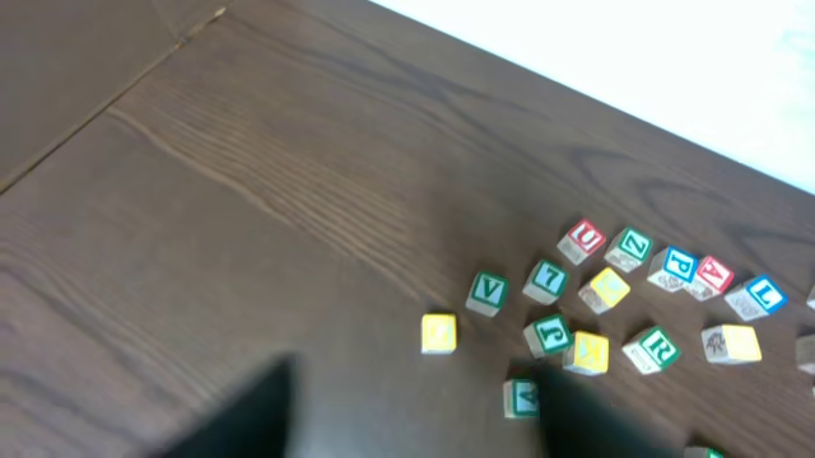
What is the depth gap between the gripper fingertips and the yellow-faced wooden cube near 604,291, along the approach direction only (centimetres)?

25.8 cm

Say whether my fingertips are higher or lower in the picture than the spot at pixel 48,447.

Higher

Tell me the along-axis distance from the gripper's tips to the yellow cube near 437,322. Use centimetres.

23.0 cm

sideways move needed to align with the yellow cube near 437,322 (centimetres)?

Right: 2.5 cm

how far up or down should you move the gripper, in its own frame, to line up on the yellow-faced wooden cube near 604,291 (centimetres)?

Down: 15.5 cm

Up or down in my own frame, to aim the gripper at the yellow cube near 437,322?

Down

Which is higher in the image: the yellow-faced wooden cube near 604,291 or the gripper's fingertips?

The yellow-faced wooden cube near 604,291

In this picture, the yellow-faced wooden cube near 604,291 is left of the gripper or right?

Right

